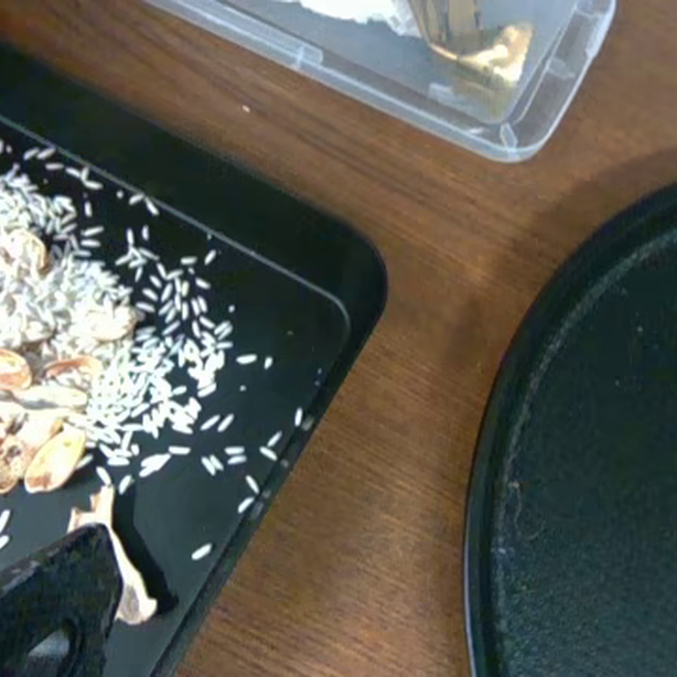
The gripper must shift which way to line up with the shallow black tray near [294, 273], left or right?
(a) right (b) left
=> (b) left
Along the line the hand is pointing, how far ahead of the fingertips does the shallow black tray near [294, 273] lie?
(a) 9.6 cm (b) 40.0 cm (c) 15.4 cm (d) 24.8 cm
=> (c) 15.4 cm
